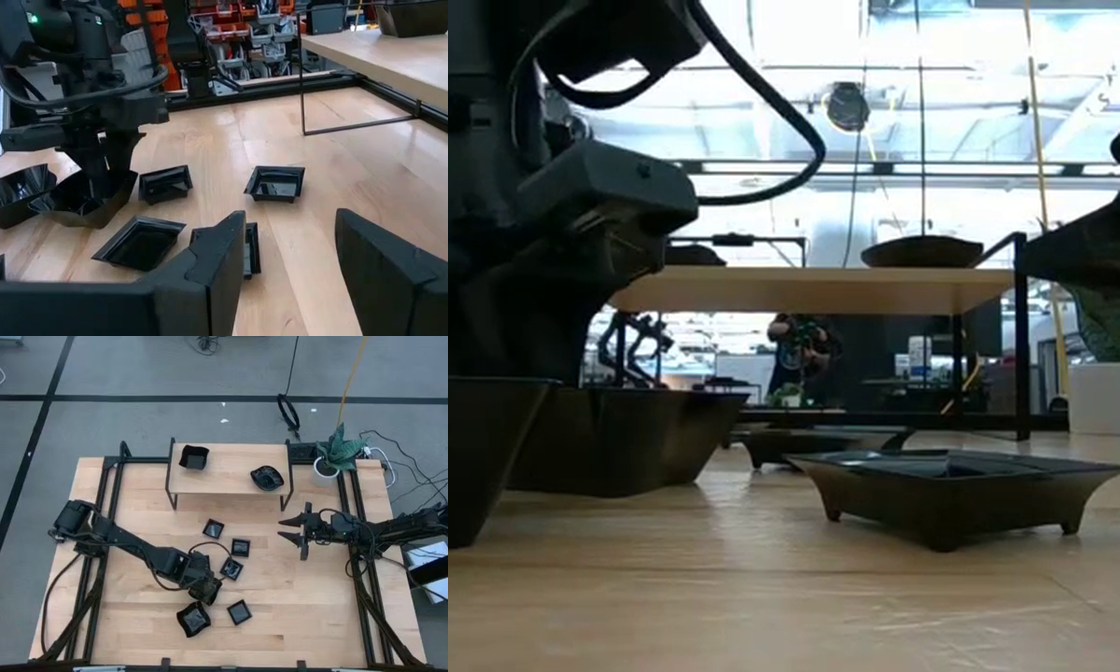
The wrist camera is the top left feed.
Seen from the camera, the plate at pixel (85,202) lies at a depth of 37.9 cm.
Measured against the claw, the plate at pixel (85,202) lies left.
